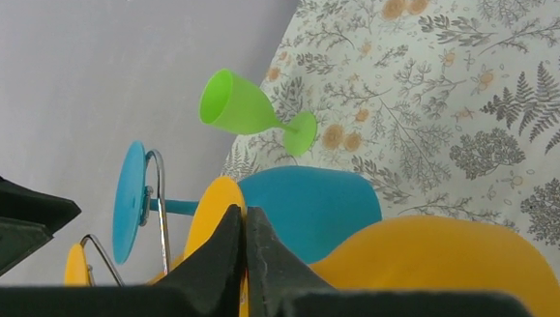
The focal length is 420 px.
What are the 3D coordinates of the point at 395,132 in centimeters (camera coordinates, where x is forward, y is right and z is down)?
(54.5, 14.5, -3.3)

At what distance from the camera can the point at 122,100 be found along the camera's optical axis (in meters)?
0.73

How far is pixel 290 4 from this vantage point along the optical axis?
0.83 metres

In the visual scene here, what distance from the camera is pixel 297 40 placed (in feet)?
2.50

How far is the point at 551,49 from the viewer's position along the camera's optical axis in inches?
17.05

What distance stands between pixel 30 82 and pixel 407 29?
1.903 ft

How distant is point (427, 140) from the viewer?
0.51 m

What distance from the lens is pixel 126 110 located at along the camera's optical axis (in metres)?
0.74

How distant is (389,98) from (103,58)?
0.47m

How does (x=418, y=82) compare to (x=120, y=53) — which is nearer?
(x=418, y=82)

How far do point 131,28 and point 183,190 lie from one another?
1.105 feet

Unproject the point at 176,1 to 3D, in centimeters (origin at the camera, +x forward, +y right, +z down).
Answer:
(71.9, -18.2, -27.5)

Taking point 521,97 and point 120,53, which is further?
point 120,53

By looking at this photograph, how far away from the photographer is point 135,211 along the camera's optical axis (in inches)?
8.88

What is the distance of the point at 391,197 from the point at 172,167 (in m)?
0.47

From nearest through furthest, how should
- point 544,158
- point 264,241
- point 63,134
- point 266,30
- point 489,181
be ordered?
point 264,241 → point 544,158 → point 489,181 → point 63,134 → point 266,30

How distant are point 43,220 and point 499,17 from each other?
510 millimetres

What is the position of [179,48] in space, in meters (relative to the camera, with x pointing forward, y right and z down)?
(0.751, -0.184, -0.200)

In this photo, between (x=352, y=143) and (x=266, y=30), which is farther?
(x=266, y=30)

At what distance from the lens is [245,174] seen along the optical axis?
769 mm

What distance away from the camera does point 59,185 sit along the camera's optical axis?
724 millimetres

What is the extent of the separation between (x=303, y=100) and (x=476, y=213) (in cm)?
34.3

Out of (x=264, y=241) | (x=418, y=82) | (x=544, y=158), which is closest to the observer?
(x=264, y=241)
